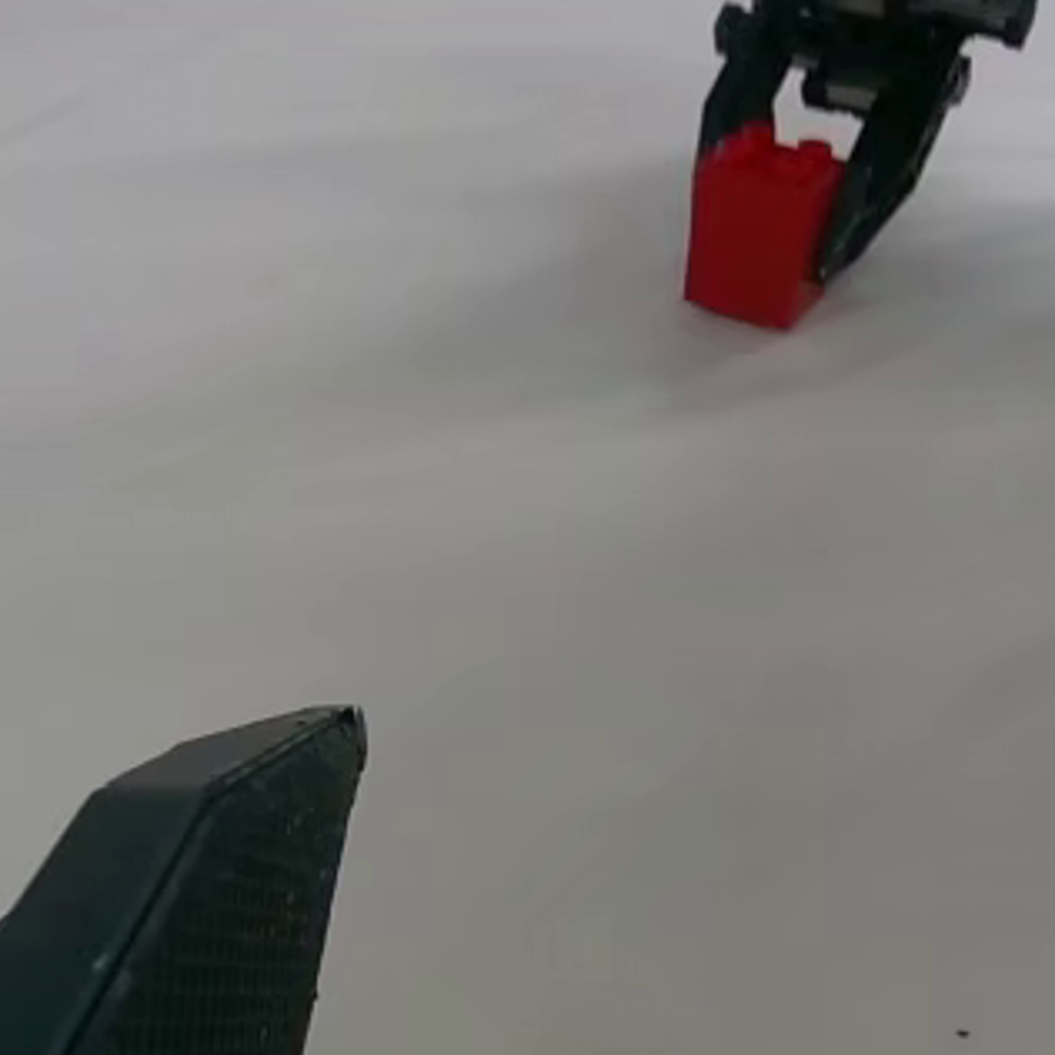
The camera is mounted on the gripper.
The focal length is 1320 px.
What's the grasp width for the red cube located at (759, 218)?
3.4 centimetres or so.
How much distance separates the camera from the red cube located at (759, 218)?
I'd estimate 33.6 centimetres.
